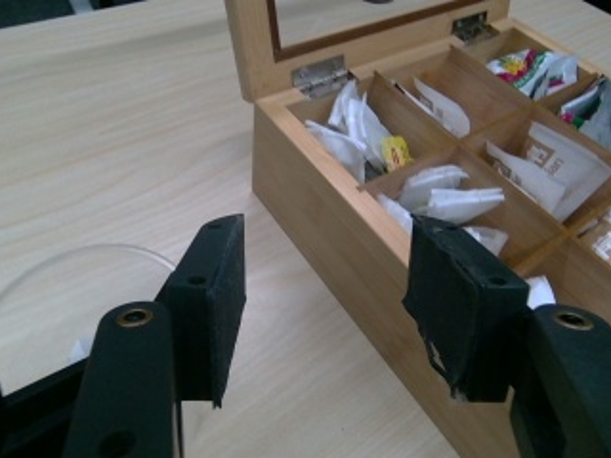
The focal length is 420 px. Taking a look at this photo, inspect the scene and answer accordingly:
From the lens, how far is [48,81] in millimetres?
334

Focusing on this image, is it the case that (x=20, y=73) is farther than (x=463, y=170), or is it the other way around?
(x=20, y=73)

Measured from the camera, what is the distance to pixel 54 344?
21.1cm

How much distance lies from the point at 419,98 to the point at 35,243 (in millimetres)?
264

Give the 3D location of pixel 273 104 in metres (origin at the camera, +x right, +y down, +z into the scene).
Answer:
(-0.017, -0.069, 0.227)

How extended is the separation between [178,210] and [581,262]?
0.226 meters

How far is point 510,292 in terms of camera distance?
0.073 meters

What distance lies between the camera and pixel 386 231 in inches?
7.22

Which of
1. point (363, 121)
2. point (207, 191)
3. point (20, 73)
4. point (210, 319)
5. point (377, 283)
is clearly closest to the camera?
point (210, 319)

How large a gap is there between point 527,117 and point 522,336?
0.724 feet

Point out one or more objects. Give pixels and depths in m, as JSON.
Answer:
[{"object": "sachet", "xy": [451, 195], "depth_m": 0.205}]

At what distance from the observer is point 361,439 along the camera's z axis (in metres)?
0.201

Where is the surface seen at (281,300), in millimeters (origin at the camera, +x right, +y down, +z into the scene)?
(-14, 41, 240)

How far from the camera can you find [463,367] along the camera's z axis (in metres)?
0.079

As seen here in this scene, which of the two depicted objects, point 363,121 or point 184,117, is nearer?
point 363,121

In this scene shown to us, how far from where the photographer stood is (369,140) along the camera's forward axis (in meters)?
0.222

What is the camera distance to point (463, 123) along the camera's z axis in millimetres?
263

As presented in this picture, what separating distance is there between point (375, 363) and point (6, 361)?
19.0 centimetres
